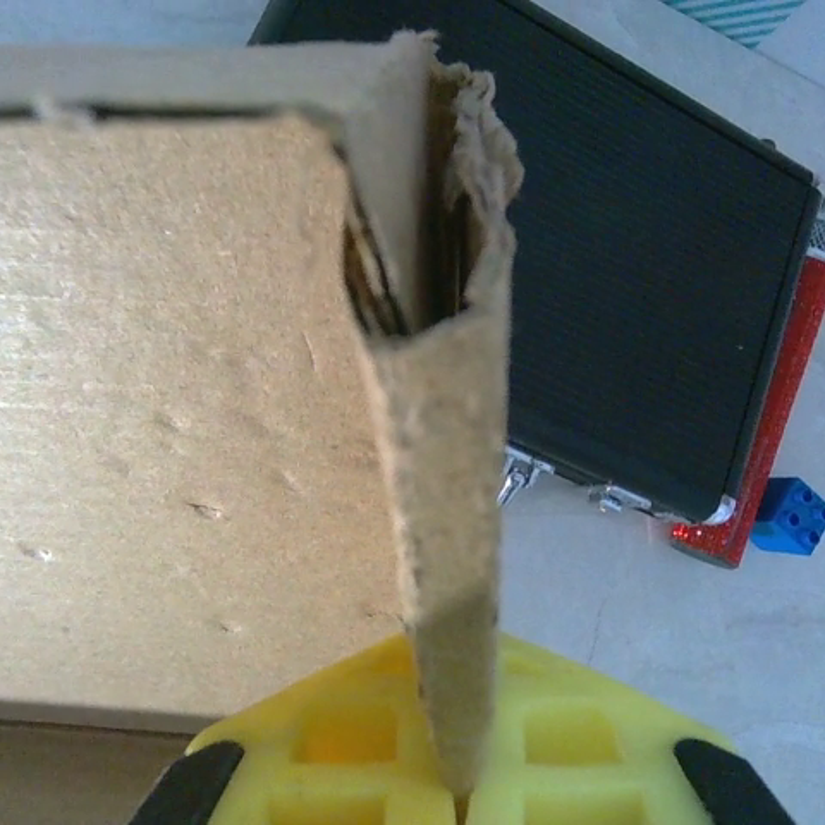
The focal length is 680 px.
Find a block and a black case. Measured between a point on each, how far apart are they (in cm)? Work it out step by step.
Block: at (793, 518), depth ≈ 37.0 cm
Black case: at (643, 277), depth ≈ 32.9 cm
Offset across the image ≈ 15.6 cm
Depth offset = 37.0 − 32.9 = 4.1 cm
Straight-line distance = √(offset across the image² + depth offset²) = √(15.6² + 4.1²) = 16.1 cm
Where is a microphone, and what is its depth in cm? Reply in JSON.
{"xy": [772, 415], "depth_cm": 36.7}
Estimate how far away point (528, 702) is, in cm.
7.1
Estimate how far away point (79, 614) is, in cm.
10.7
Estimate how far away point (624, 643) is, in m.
0.377
